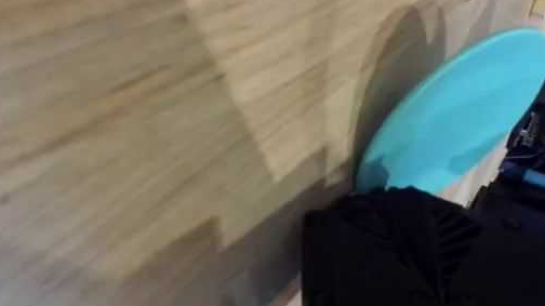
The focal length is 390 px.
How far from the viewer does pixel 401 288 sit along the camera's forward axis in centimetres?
12.6

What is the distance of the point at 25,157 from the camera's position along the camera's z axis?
2.66 inches

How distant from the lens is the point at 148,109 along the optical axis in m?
0.083

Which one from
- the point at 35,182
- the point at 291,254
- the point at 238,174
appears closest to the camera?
the point at 35,182

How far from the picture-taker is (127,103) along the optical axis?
0.259 ft

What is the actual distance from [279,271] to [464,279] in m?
0.069

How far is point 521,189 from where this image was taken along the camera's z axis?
2.123m

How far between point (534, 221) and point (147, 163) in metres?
2.273

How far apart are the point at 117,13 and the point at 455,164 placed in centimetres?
18.9

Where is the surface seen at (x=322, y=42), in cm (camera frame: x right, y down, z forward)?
(1.6, -3.5, 12.6)

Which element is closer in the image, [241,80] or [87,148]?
[87,148]

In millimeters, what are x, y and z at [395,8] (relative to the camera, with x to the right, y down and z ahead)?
(50, -59, 159)

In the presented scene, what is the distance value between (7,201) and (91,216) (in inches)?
0.63

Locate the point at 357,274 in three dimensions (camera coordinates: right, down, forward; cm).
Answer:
(2.9, 4.1, 13.2)

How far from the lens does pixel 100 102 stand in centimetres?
7.4

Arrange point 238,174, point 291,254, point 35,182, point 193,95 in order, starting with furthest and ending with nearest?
1. point 291,254
2. point 238,174
3. point 193,95
4. point 35,182

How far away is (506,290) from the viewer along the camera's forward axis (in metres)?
0.125

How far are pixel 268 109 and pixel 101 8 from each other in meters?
0.055

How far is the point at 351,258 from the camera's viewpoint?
0.453ft

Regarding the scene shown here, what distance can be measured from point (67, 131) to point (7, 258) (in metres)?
0.025

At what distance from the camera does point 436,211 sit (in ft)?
0.546

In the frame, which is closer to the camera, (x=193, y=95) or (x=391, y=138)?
(x=193, y=95)

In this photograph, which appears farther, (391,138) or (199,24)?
(391,138)
